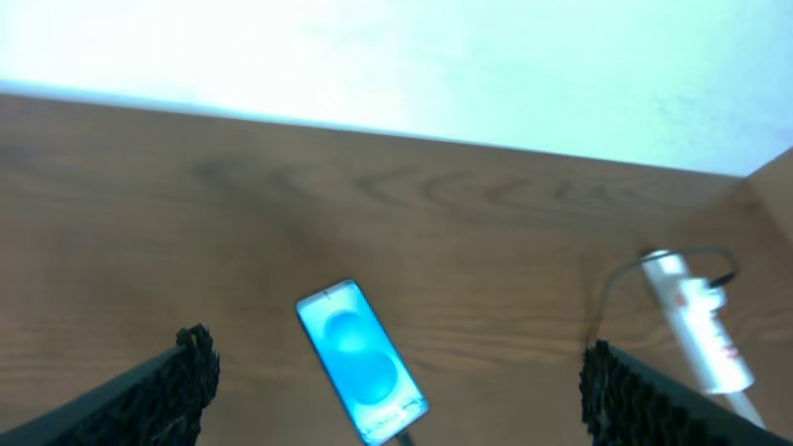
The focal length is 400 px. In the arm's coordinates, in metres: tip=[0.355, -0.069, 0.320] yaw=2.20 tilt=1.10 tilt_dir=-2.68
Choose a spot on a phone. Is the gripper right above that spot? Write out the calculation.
Phone: pixel (384, 402)
Spot straight below the gripper: below the image
Gap right in the image ~ 0.089 m
Gap up in the image ~ 0.058 m
Image right, in the arm's axes = (cos(yaw), sin(yaw)) = (cos(2.20), sin(2.20)) = (-0.589, 0.808)
Image up, in the arm's axes = (-sin(yaw), cos(yaw)) = (-0.808, -0.589)
Move = gap right * image right + gap up * image up = 0.089 * (-0.589, 0.808) + 0.058 * (-0.808, -0.589) = (-0.099, 0.038) m
Target = tip + move = (0.355, -0.069) + (-0.099, 0.038) = (0.256, -0.031) m
Length of the move = sqrt((-0.099)**2 + 0.038**2) = 0.106 m
Lined up (within 0.02 m)? 0.106 >= 0.02, so no
